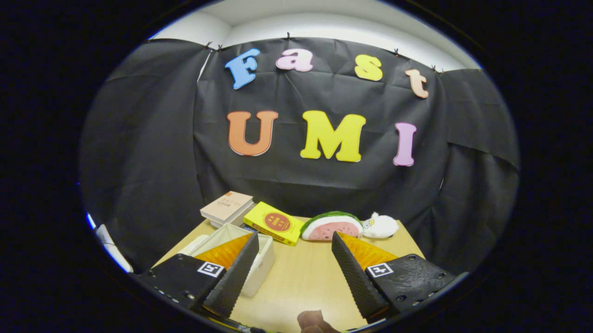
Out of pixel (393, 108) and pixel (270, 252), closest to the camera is pixel (270, 252).
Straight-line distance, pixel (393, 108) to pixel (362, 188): 61 centimeters.
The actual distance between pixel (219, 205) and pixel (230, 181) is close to 30 centimeters.
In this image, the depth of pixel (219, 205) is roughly 62 centimeters.
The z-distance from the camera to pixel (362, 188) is 83 centimeters.
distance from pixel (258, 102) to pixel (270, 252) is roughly 89 centimeters
